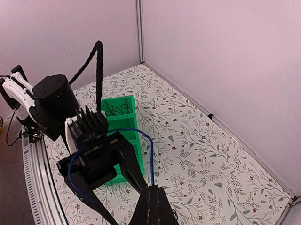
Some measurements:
The depth at the bin at pixel (x=123, y=123) is 61.9 cm.
Looking through the camera, the point at (x=234, y=63) is about 50.4 cm away.
Looking through the camera, the point at (x=224, y=26) is about 46.3 cm away.
The point at (x=121, y=170) is at a depth of 21.7 cm.
From the lens, the point at (x=83, y=181) is about 15.9 cm away.
The distance between the lens and the point at (x=35, y=36) is 59.7 cm.
